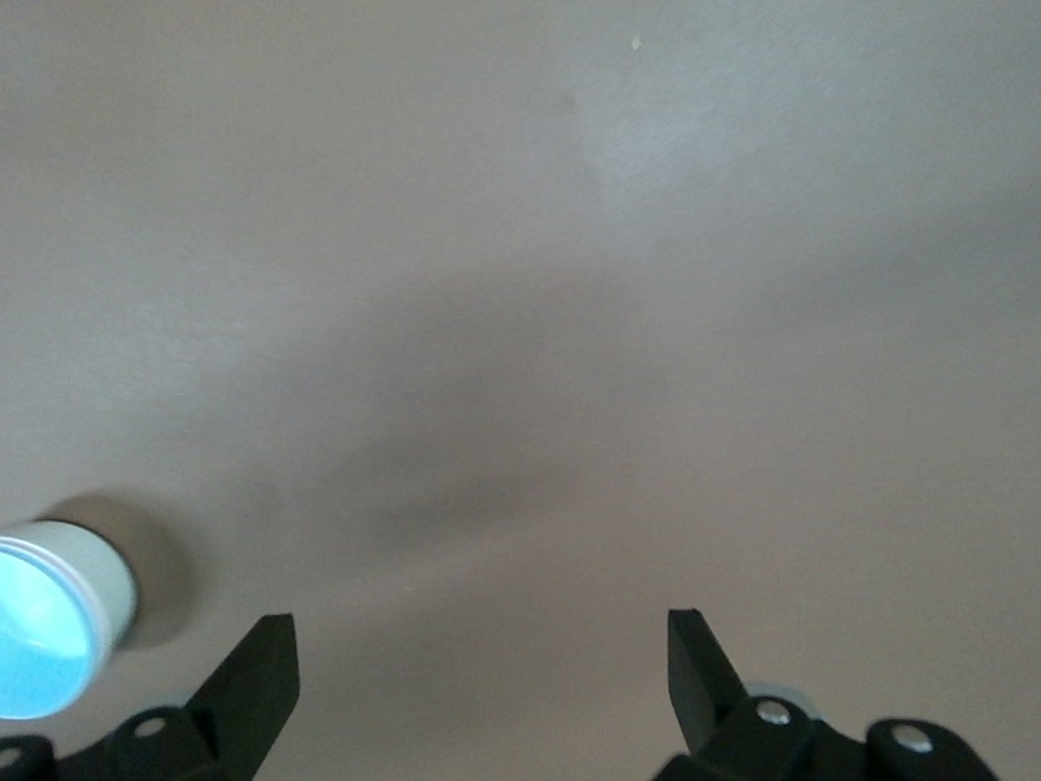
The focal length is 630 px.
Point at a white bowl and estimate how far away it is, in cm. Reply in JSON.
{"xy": [106, 573], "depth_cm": 40.5}
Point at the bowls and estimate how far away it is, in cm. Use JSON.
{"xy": [46, 627], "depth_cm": 40.0}
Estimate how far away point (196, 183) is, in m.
0.362
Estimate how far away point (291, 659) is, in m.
0.146
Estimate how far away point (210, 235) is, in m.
0.370
